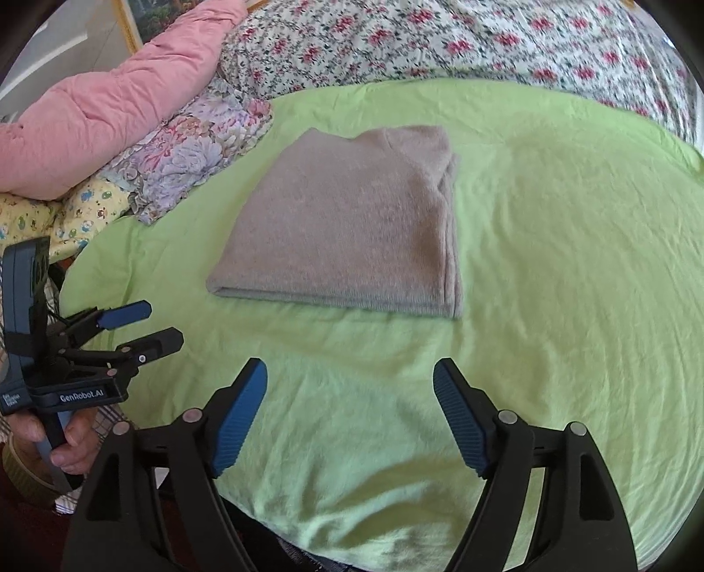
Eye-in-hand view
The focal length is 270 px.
* **the point at (432, 162) vs the point at (386, 248) farther:** point at (432, 162)
* **far object the point at (178, 101) vs the point at (556, 179):** point at (178, 101)
* **depth excess of the point at (480, 171) over the point at (525, 356) (cm):** 15.7
* **distance from camera to the point at (284, 382) (cm):** 17.7
* **dist the point at (432, 162) to the point at (525, 356) (cm):** 22.4
